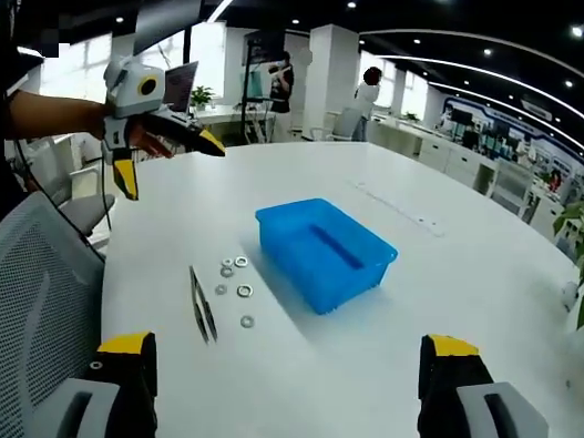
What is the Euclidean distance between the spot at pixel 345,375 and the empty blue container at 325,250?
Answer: 7.6 inches
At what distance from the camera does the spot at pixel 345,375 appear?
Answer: 7.1 inches
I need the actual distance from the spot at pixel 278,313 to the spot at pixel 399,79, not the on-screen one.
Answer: 255.0 inches
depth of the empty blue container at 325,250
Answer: 13.7 inches
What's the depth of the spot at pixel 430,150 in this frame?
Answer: 89.3 inches
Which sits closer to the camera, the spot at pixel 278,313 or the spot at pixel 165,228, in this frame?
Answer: the spot at pixel 278,313
